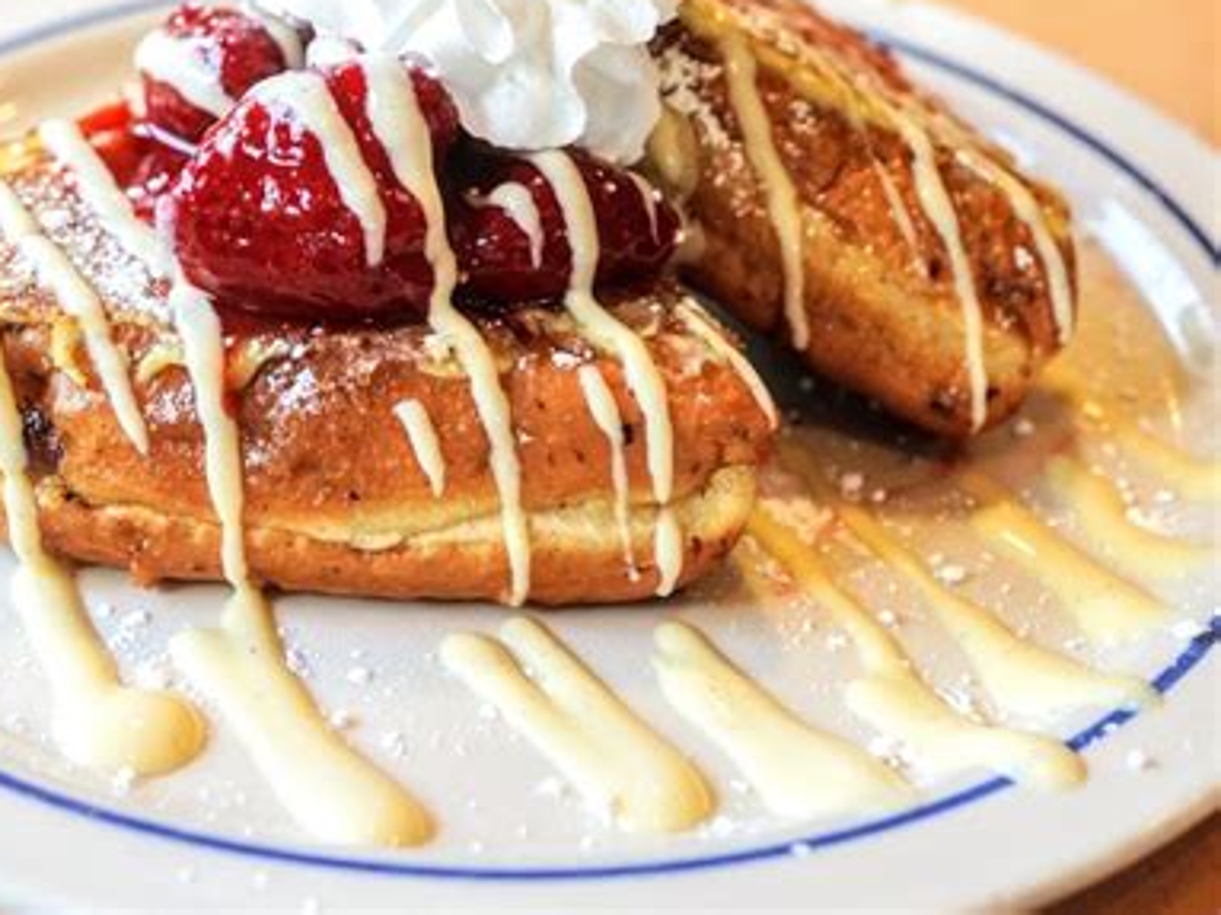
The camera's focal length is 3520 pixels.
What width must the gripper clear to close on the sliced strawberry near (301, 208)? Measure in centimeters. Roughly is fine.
4 centimeters.
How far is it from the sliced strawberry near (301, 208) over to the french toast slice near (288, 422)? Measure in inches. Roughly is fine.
1 inch.
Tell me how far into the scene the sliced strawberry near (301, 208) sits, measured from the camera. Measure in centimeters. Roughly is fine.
45 centimeters.
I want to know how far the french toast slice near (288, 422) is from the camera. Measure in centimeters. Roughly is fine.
45 centimeters.
